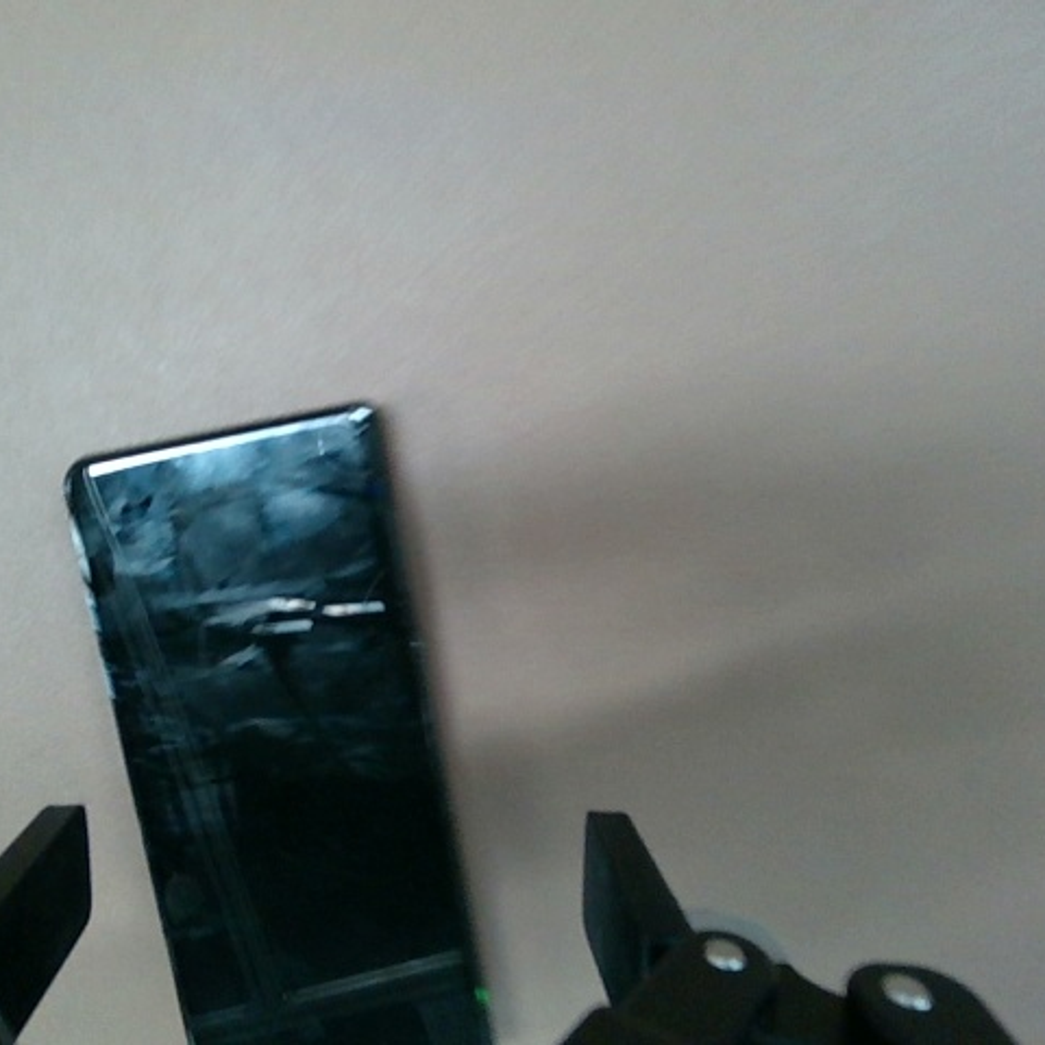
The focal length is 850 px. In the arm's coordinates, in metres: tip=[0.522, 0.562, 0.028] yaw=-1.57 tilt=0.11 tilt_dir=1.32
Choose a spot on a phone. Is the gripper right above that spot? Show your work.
Phone: at (275, 730)
Where the gripper would land: (363, 779)
Offset right in the image ~ -0.020 m
Offset up in the image ~ 0.012 m
Image right, in the arm's axes = (cos(yaw), sin(yaw)) = (cos(-1.57), sin(-1.57)) = (0.001, -1.000)
Image up, in the arm's axes = (-sin(yaw), cos(yaw)) = (1.000, 0.001)
Move = offset right * image right + offset up * image up = -0.020 * (0.001, -1.000) + 0.012 * (1.000, 0.001) = (0.012, 0.020) m
Goal = tip + move = (0.522, 0.562) + (0.012, 0.020) = (0.534, 0.582) m
Length of the move = sqrt(0.012**2 + 0.020**2) = 0.023 m
Lined up (within 0.02 m)? 0.023 >= 0.02, so no
